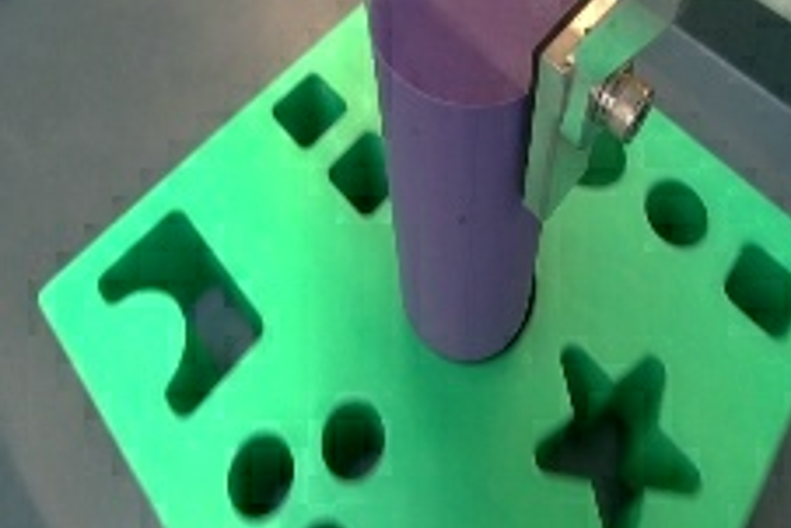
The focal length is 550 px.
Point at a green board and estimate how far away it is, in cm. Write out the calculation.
Location: (323, 480)
Edge pixels: (99, 240), (747, 514)
Size in pixels = √((747 - 99)² + (514 - 240)²) = 704 px
Real size ≈ 25.1 cm
Distance from the camera = focal length · real size / size in pixels = 550 · 25.1 / 704 = 19.6 cm
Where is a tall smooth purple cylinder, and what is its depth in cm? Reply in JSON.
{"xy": [460, 15], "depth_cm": 12.3}
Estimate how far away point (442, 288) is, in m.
0.16
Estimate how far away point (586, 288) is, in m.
0.21
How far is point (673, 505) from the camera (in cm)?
18.1
